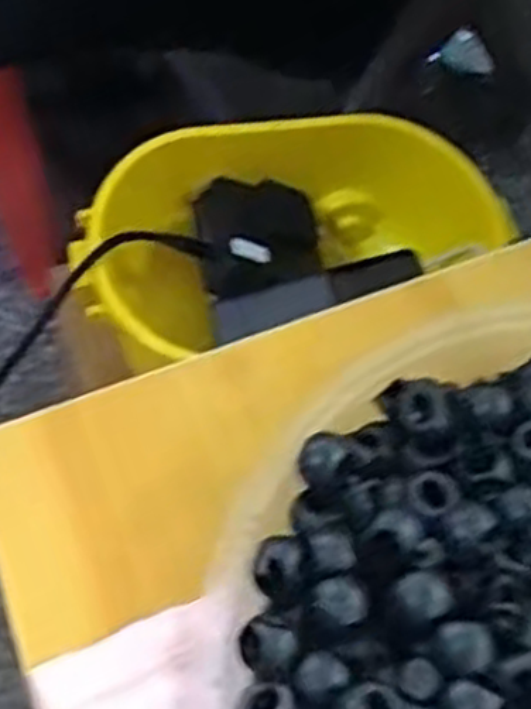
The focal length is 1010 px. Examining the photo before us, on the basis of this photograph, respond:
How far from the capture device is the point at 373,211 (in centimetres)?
67.1

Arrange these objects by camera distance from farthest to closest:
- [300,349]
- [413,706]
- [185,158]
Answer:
[185,158], [300,349], [413,706]

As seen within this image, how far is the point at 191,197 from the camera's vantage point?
2.080 ft

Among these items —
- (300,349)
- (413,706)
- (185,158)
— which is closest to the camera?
(413,706)

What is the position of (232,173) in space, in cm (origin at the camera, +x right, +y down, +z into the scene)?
(-2.1, -11.4, 62.6)

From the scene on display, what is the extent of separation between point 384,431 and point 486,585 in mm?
58

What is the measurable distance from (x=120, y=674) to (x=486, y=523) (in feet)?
0.37

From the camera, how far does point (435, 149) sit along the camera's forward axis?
63.9 cm

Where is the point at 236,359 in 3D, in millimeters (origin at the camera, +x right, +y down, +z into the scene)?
(-10, 1, 364)

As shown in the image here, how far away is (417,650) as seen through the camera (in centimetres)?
27.6

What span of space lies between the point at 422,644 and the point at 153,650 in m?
0.08

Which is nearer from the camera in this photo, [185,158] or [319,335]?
[319,335]

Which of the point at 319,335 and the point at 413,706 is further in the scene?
the point at 319,335

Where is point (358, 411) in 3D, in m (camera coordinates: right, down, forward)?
(0.029, 0.017, 0.319)

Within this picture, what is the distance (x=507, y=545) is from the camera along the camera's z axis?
0.28m

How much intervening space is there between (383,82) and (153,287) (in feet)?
1.27

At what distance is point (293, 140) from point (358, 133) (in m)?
0.04

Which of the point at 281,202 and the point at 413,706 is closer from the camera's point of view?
the point at 413,706

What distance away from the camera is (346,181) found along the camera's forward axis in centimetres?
65.0

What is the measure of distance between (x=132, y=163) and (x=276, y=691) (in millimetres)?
379

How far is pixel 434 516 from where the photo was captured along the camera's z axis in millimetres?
294

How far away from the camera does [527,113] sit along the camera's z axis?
116.2 cm

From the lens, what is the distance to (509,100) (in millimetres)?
1164
